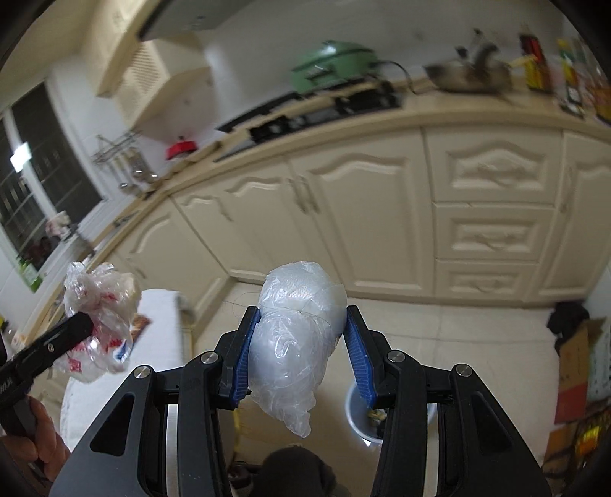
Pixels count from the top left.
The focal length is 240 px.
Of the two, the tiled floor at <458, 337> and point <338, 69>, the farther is the tiled floor at <458, 337>.
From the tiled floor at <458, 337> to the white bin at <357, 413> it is 551 mm.
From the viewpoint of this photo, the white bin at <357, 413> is 595 mm away.
